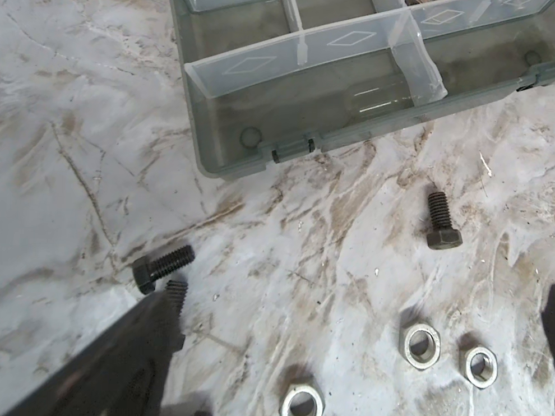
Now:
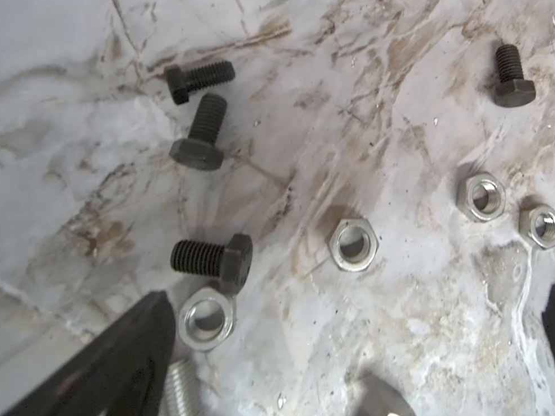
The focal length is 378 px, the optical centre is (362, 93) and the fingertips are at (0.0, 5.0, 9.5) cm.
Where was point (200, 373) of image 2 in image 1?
out of view
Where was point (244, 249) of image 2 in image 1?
out of view
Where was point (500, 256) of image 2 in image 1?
[443, 397]
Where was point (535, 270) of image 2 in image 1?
[476, 407]
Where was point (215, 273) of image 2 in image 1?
out of view
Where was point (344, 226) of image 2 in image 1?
[292, 391]
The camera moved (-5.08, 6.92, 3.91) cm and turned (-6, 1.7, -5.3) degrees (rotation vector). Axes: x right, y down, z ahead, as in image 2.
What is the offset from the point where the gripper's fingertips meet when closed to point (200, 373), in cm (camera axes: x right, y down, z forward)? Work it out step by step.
Match in image 1: out of view, so can't triangulate
Depth by eye ≈ 17.4 cm
Right of the camera ≈ -7.4 cm
Down from the camera ≈ 12.1 cm
Offset = (right, down, depth) - fingertips = (-7.4, 12.1, 17.4) - (0.0, 5.0, 9.5) = (-7.4, 7.1, 7.9) cm
Between the fingers? no
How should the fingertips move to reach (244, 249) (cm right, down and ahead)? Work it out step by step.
Match in image 1: out of view, so can't triangulate
Depth by eye ≈ 17.2 cm
Right of the camera ≈ -5.4 cm
Down from the camera ≈ 6.6 cm
Offset = (right, down, depth) - fingertips = (-5.4, 6.6, 17.2) - (0.0, 5.0, 9.5) = (-5.4, 1.6, 7.7) cm
Between the fingers? no
